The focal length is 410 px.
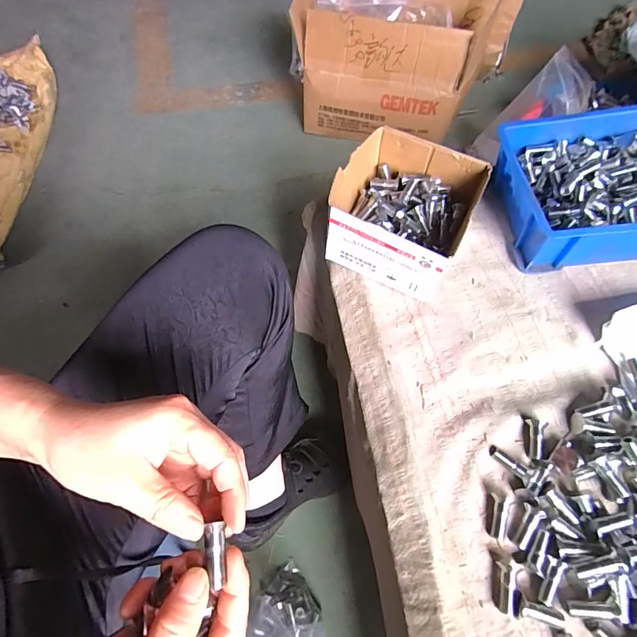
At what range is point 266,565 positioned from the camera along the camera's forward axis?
0.590 meters

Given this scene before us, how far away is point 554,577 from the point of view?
12.78 inches

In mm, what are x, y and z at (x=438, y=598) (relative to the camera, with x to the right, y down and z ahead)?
(94, 220, 322)

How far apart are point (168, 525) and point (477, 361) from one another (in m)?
0.324

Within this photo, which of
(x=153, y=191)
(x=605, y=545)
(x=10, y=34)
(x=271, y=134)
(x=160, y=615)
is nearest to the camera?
(x=160, y=615)

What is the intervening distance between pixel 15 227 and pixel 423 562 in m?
0.994

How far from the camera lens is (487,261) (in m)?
0.488

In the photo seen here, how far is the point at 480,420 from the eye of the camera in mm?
389

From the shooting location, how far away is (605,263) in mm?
482

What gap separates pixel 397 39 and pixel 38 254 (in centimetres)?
86.6

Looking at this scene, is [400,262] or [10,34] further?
[10,34]

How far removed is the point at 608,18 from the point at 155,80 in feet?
4.653

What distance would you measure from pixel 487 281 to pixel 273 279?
0.817ft

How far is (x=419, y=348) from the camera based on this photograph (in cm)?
42.7

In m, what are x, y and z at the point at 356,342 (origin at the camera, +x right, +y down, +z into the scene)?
(0.040, 0.026, 0.439)

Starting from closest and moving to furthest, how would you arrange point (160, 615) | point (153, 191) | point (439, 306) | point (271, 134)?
point (160, 615) < point (439, 306) < point (153, 191) < point (271, 134)

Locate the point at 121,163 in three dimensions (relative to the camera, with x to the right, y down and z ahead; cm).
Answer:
(-49.0, -38.4, 101.7)

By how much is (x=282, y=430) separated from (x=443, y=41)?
83.4 cm

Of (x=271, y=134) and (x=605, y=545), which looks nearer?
(x=605, y=545)

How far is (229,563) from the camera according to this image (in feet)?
0.754

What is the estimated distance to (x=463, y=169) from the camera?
46.2 cm

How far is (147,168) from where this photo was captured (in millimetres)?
1012

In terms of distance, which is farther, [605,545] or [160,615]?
[605,545]
